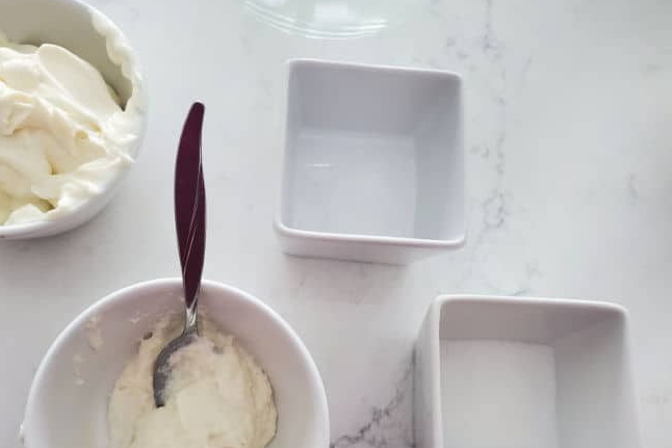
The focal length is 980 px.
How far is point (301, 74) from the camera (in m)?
0.43
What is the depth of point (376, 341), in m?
0.44
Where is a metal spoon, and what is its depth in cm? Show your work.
Pixel: (185, 239)
Endpoints: (162, 405), (198, 102)
Apparent size = √((198 − 162)² + (405 − 102)²) = 305 px
True size ≈ 12.3 cm
Depth = focal length × true size / apparent size = 980 × 12.3 / 305 = 39.5 cm
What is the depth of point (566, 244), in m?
0.46
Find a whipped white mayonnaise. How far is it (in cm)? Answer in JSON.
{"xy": [31, 128], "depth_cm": 40.9}
